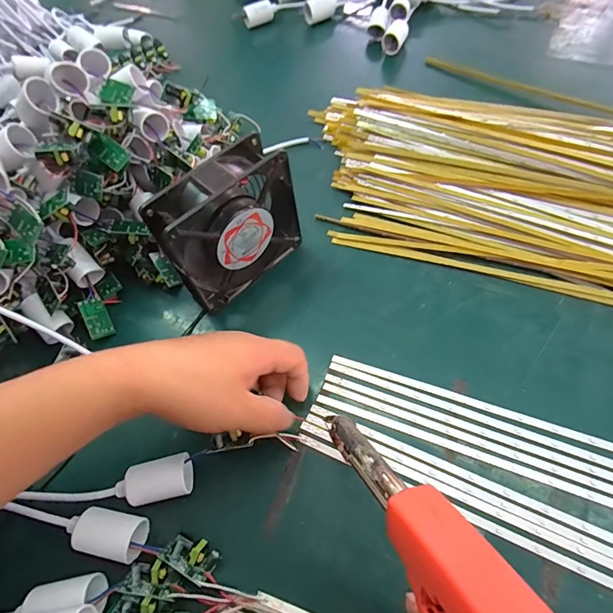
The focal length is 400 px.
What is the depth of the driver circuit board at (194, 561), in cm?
27.8
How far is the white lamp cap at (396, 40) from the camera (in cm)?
57.8
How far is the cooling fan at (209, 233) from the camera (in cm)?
35.7
